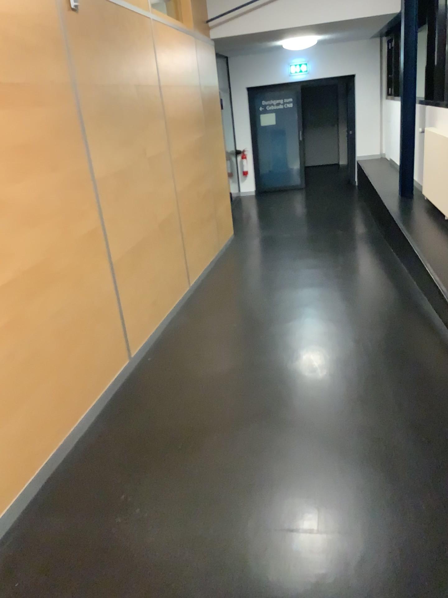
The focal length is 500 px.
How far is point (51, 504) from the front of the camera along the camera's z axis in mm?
2020

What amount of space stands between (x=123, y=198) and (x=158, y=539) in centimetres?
211

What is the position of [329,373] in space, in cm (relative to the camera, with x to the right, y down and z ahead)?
(62, 47, 290)

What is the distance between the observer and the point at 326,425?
2396mm

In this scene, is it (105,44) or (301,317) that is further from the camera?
(301,317)

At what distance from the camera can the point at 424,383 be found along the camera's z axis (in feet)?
8.79

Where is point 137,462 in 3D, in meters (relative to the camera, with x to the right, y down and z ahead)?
(-0.38, 0.76, 2.24)

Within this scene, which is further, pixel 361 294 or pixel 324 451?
pixel 361 294

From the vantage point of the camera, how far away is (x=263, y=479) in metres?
2.05

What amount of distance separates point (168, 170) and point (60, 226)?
6.52 feet

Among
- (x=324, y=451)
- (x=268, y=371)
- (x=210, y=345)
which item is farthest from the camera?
(x=210, y=345)

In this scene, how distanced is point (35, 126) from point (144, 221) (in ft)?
4.78

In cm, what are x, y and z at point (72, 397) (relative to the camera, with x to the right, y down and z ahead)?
(-74, 51, 246)

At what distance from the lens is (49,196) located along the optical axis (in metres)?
2.29

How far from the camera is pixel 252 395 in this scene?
2760mm

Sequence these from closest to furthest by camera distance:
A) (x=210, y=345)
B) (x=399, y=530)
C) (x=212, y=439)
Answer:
1. (x=399, y=530)
2. (x=212, y=439)
3. (x=210, y=345)

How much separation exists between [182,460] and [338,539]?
78 centimetres

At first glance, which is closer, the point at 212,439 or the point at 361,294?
the point at 212,439

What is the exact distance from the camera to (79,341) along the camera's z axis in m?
2.54

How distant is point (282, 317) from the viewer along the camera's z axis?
386cm

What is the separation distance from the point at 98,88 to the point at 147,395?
1791 millimetres

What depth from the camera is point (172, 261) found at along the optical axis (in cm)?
429

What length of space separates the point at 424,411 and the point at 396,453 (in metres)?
0.39
